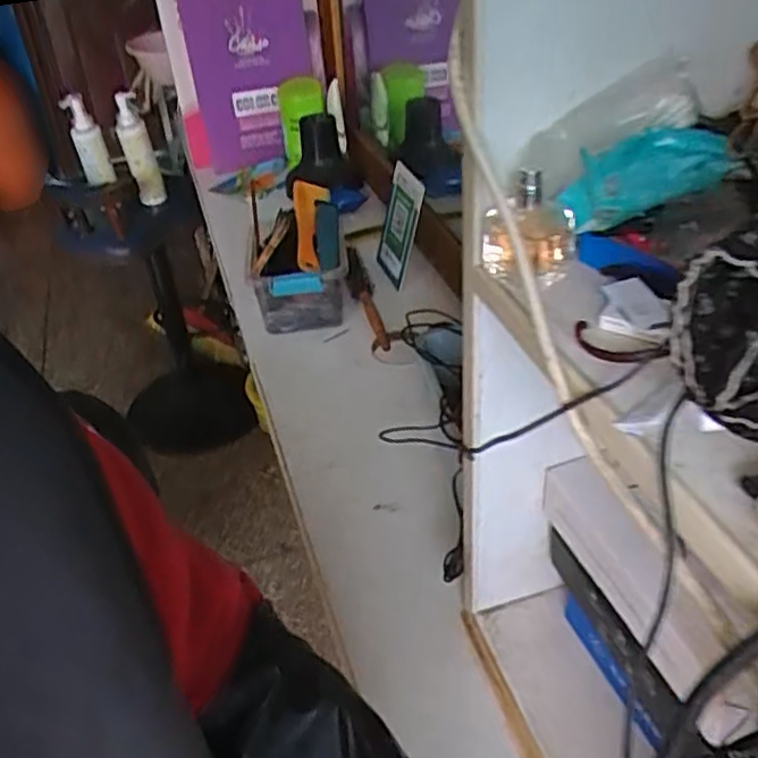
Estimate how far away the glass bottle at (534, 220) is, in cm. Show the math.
Endpoints: (540, 171), (540, 281)
True size ≈ 6.1 cm
Apparent size = 281 - 171 = 110 px
Focal length ≈ 740 px
Distance = focal length × true size / apparent size = 740 × 6.1 / 110 = 41.0 cm
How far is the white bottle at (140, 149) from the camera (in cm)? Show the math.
Endpoints: (118, 92), (157, 206)
True size ≈ 28.4 cm
Apparent size = √((157 - 118)² + (206 - 92)²) = 120 px
Distance = focal length × true size / apparent size = 740 × 28.4 / 120 = 175.1 cm
